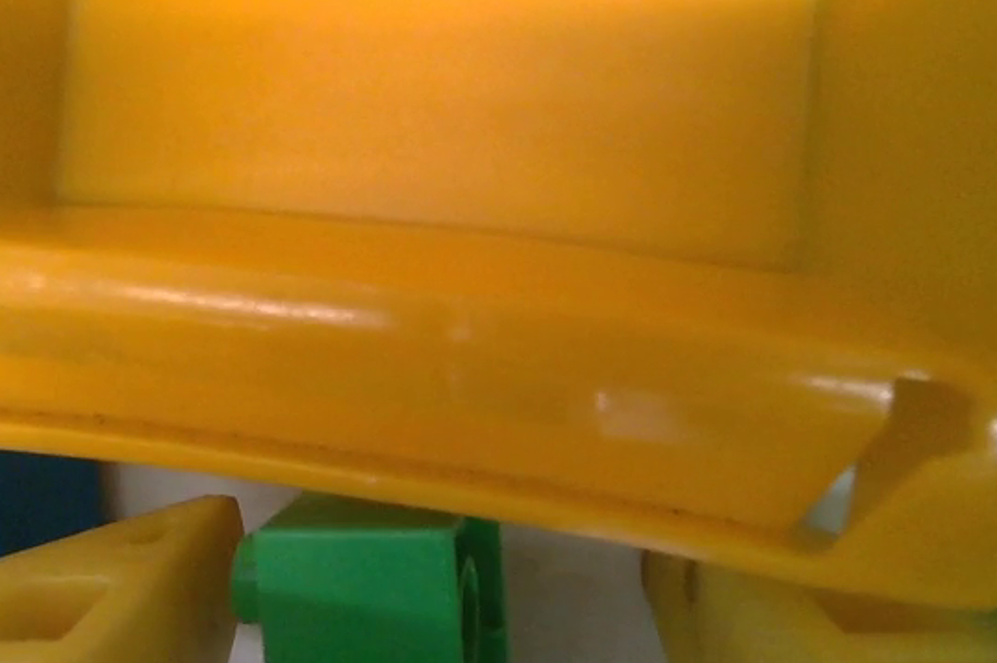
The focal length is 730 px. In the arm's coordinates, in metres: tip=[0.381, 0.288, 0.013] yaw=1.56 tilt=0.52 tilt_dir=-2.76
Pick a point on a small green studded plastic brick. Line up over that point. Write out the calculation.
Small green studded plastic brick: at (358, 602)
Spot straight below the gripper: (455, 533)
Offset right in the picture ≈ -0.004 m
Offset up in the picture ≈ 0.003 m
Picture right, in the arm's axes = (cos(yaw), sin(yaw)) = (cos(1.56), sin(1.56)) = (0.011, 1.000)
Picture up, in the arm's axes = (-sin(yaw), cos(yaw)) = (-1.000, 0.011)
Move = offset right × picture right + offset up × picture up = -0.004 × (0.011, 1.000) + 0.003 × (-1.000, 0.011) = (-0.003, -0.004) m
New position = tip + move = (0.381, 0.288) + (-0.003, -0.004) = (0.378, 0.284) m
Length of the move = √((-0.003)² + (-0.004)²) = 0.005 m
Already lined up (within 0.02 m)? 0.005 < 0.02, so yes
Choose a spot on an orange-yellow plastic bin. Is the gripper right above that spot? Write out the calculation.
Orange-yellow plastic bin: at (414, 362)
Spot straight below the gripper: (455, 533)
Offset right in the picture ≈ 0.006 m (measured in the arm's xy plane; from this camera angle, the point appears left of the landing spot)
Offset up in the picture ≈ 0.027 m
Picture right, in the arm's axes = (cos(yaw), sin(yaw)) = (cos(1.56), sin(1.56)) = (0.011, 1.000)
Picture up, in the arm's axes = (-sin(yaw), cos(yaw)) = (-1.000, 0.011)
Move = offset right × picture right + offset up × picture up = 0.006 × (0.011, 1.000) + 0.027 × (-1.000, 0.011) = (-0.027, 0.006) m
New position = tip + move = (0.381, 0.288) + (-0.027, 0.006) = (0.354, 0.294) m
Length of the move = √((-0.027)² + 0.006²) = 0.028 m
Lined up (within 0.02 m)? 0.028 ≥ 0.02, so no
